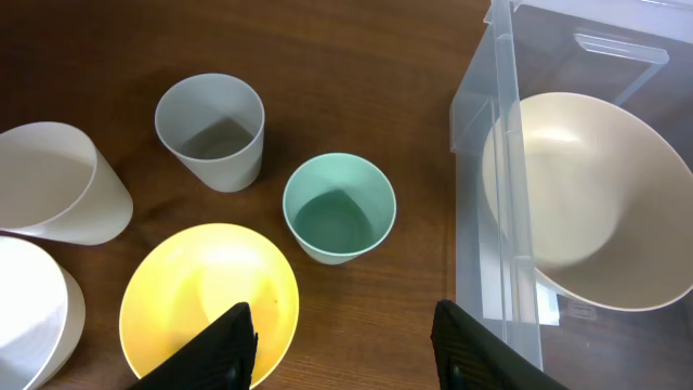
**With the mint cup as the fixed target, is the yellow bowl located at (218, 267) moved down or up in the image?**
up

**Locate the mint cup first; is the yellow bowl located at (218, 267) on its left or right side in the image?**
left

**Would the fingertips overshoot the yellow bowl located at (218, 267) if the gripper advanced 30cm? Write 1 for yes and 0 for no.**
1

